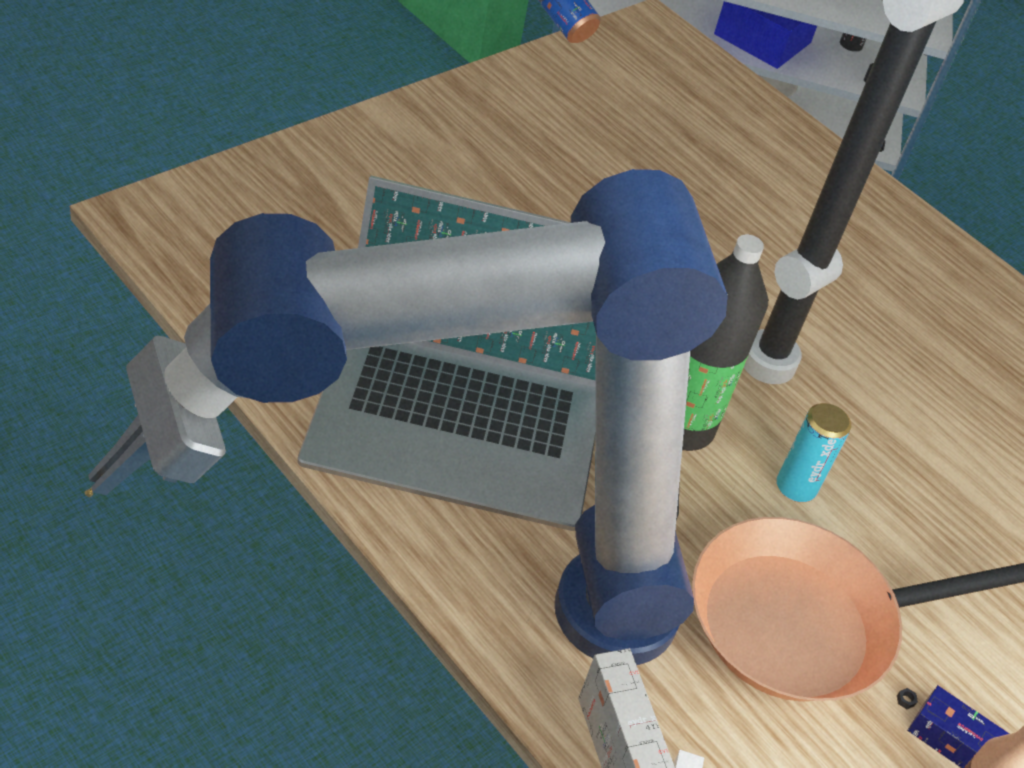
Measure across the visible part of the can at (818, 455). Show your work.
Real size: about 5.1 cm
Edge pixels: (793, 443), (833, 462)
Apparent size = sqrt((833 - 793)^2 + (462 - 443)^2) = 44 px
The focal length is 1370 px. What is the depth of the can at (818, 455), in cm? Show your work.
Depth = focal length * real size / apparent size = 1370 * 5.1 / 44 = 158.8 cm
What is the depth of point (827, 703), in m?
1.50
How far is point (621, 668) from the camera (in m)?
1.39
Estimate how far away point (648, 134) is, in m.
2.14
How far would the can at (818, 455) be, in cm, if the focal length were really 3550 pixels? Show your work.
Depth = focal length * real size / apparent size = 3550 * 5.1 / 44 = 411.5 cm
